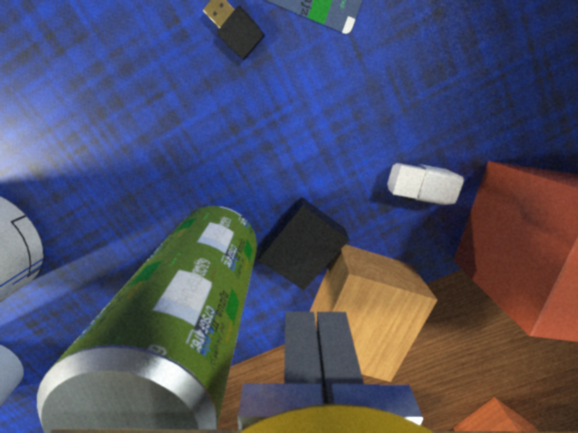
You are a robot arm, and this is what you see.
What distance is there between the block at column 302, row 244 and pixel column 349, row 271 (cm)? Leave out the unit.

3.3

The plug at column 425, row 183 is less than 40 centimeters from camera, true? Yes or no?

yes

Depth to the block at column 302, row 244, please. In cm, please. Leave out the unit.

19.9

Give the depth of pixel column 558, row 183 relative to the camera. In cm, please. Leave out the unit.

14.7

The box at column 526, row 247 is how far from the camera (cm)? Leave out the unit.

16.1

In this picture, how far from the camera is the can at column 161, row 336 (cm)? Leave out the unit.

9.5

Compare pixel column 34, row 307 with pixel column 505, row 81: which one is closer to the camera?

pixel column 505, row 81

